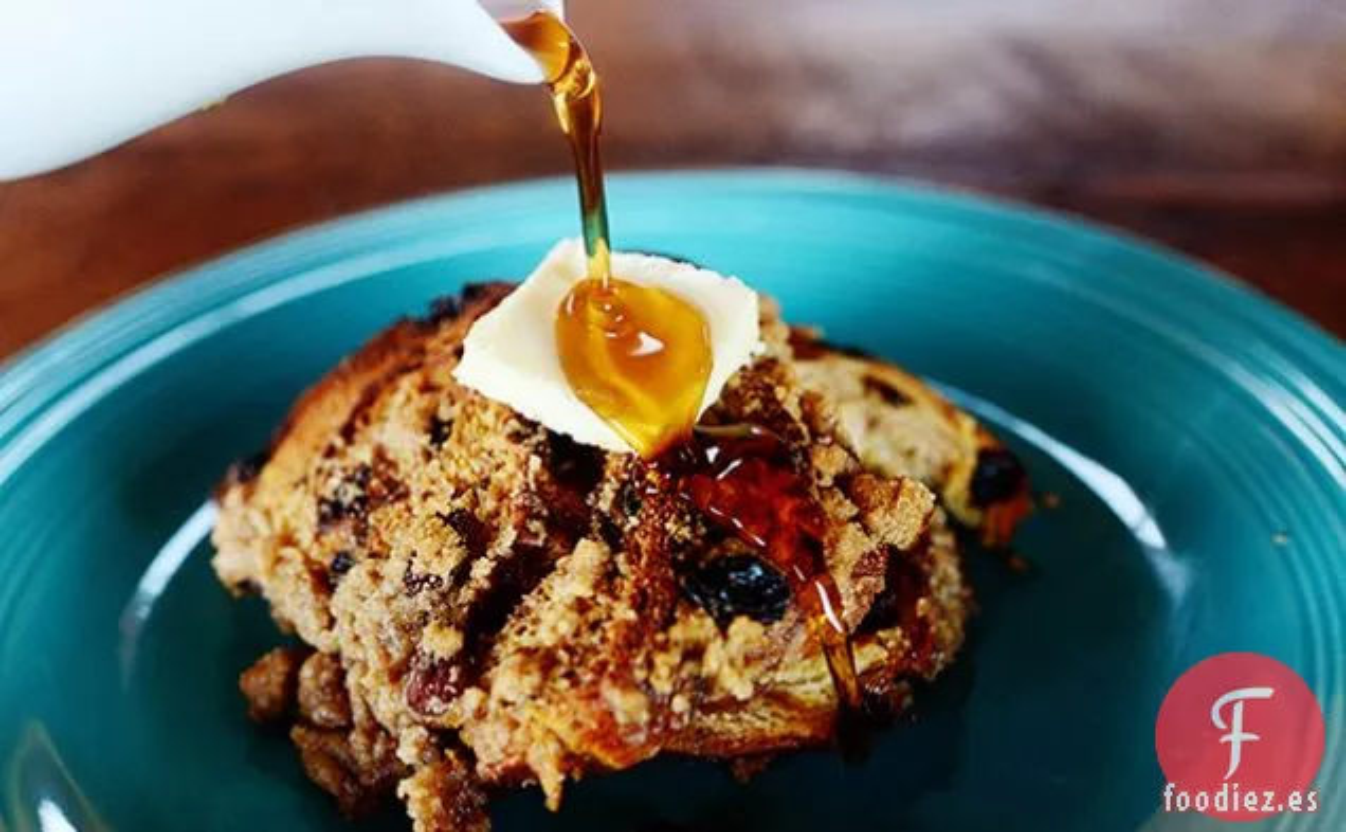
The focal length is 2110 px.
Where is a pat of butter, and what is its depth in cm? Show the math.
Pixel: (532, 337)
Opposite edges: (453, 371), (756, 303)
Apparent size = √((756 − 453)² + (371 − 303)²) = 311 px
Physical size ≈ 4.2 cm
Depth = focal length × physical size / apparent size = 2110 × 4.2 / 311 = 28.5 cm
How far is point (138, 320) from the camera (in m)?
0.352
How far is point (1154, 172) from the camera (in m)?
0.427
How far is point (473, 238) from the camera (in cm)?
37.4
